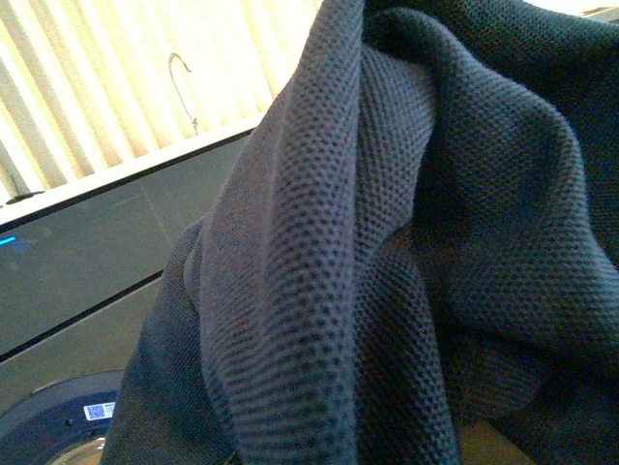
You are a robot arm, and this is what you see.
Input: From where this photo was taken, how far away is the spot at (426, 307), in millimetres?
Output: 60 millimetres
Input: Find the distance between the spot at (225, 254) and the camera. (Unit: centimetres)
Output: 7.1 centimetres
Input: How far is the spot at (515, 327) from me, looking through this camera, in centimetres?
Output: 6.1 centimetres
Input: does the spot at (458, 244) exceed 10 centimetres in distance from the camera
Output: No
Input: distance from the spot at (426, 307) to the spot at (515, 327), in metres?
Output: 0.015 metres
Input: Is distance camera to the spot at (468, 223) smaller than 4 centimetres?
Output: No
